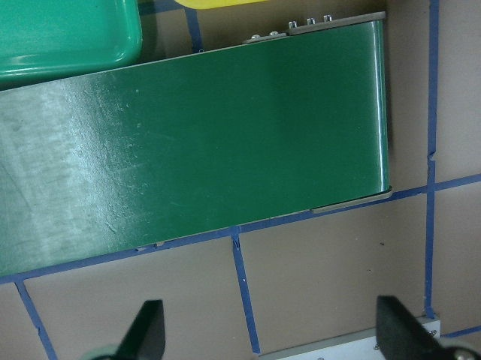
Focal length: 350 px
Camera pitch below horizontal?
70°
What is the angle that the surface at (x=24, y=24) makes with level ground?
1°
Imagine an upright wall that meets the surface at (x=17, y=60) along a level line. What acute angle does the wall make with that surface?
27°
